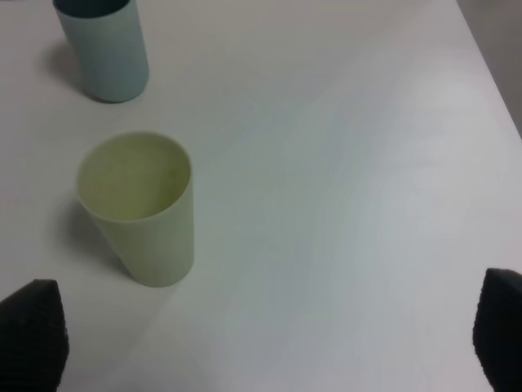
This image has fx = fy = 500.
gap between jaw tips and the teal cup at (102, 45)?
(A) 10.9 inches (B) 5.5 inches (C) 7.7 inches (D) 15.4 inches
D
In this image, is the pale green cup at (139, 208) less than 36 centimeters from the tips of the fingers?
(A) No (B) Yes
B
